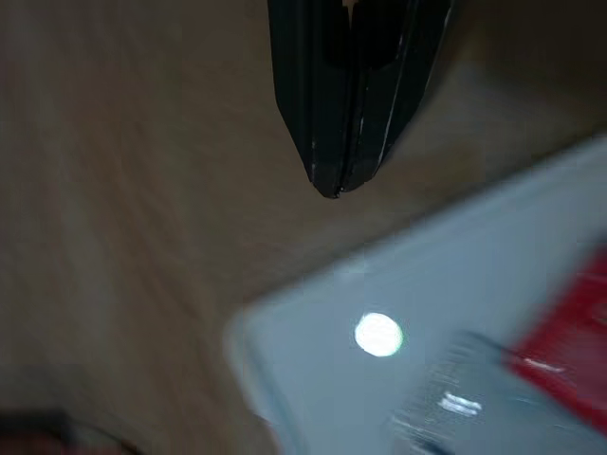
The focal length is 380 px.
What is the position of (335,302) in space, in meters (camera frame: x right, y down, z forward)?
(0.009, 0.020, 0.110)

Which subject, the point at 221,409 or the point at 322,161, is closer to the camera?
the point at 322,161

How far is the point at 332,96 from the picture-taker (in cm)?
6.8

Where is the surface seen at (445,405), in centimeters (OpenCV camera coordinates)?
(3.7, 4.4, 9.7)

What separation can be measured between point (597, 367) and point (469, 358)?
2.6cm

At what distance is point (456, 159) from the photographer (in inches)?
3.52

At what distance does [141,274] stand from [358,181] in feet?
0.309

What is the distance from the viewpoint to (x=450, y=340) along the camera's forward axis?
3.76 inches

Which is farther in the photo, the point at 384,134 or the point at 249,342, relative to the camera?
the point at 249,342

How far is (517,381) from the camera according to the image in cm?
9.1

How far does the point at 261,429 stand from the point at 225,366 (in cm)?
2.5

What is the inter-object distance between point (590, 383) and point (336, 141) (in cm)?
7.8

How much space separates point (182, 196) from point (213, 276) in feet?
0.096

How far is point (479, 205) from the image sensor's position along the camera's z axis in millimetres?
90

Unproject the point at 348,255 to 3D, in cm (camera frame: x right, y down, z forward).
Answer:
(1.2, 0.6, 10.5)

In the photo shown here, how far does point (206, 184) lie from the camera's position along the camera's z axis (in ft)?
0.401

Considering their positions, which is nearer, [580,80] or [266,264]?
[580,80]

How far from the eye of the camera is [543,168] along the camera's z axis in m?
0.084

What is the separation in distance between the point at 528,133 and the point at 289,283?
7.4 centimetres

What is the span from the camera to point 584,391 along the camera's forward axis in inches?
3.30

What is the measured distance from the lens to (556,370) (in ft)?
0.282
